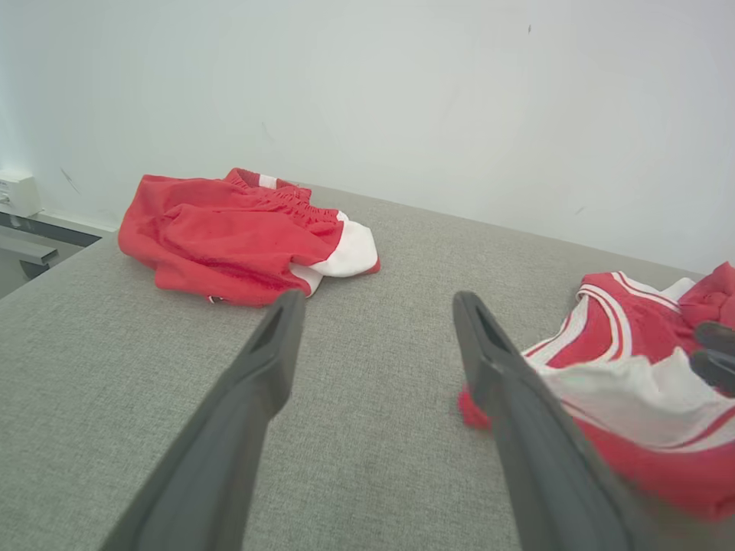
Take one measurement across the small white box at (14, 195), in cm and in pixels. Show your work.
True size: about 9.9 cm
Edges: (14, 171), (14, 214)
Size in the image = 214 - 171 = 43 px
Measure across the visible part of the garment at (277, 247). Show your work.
True size: about 21.7 cm
Edges: (127, 212), (377, 271)
Size in the image = sqrt((377 - 127)^2 + (271 - 212)^2) = 257 px
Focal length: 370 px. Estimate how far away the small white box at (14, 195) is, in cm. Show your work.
Distance = focal length * true size / size in the image = 370 * 9.9 / 43 = 85.2 cm
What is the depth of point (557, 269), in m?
0.39
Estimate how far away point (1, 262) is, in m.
0.76
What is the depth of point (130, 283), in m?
0.29
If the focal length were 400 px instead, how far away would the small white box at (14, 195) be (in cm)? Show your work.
Distance = focal length * true size / size in the image = 400 * 9.9 / 43 = 92.1 cm
